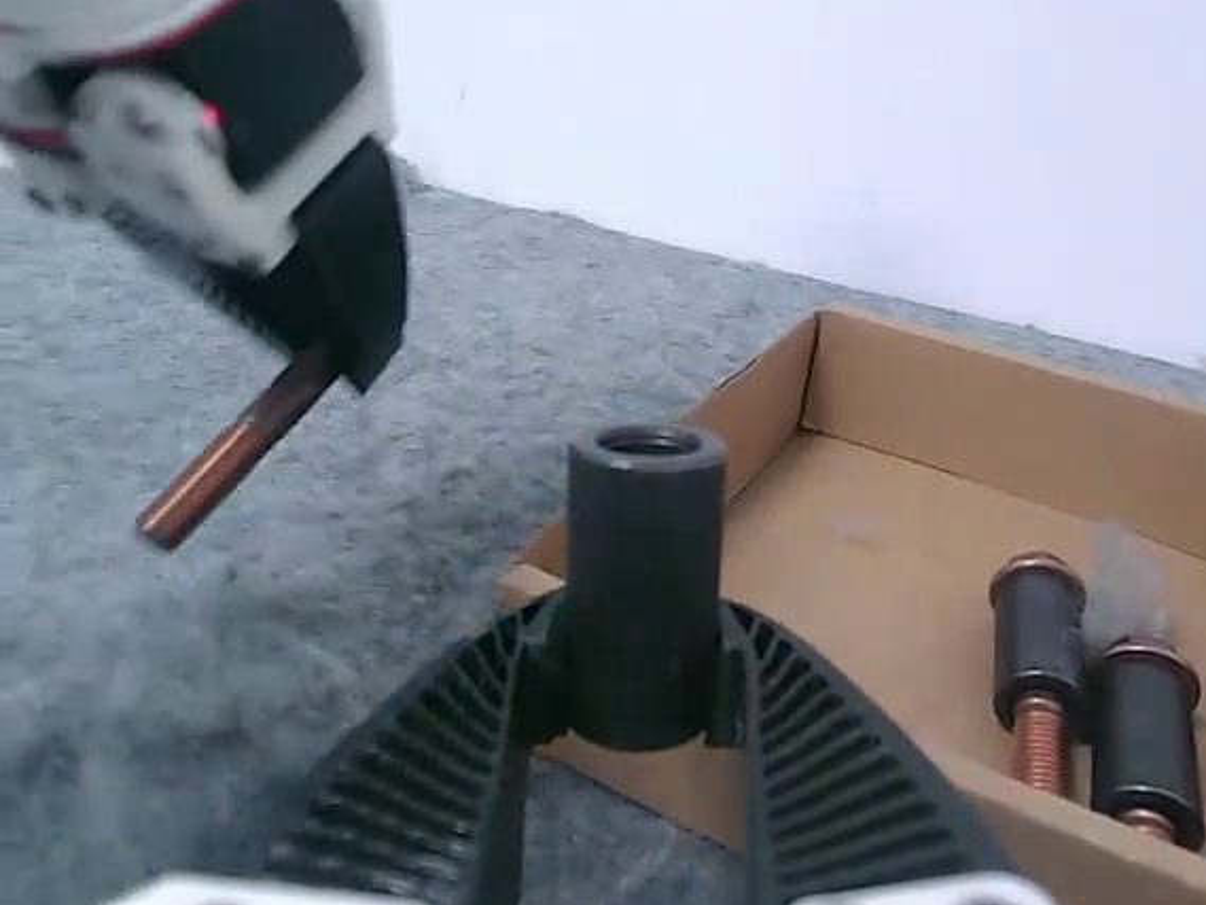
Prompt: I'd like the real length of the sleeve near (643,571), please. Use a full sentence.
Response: At full length, the sleeve near (643,571) measures close to 3.8 cm.

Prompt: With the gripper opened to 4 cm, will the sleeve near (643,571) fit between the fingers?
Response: yes

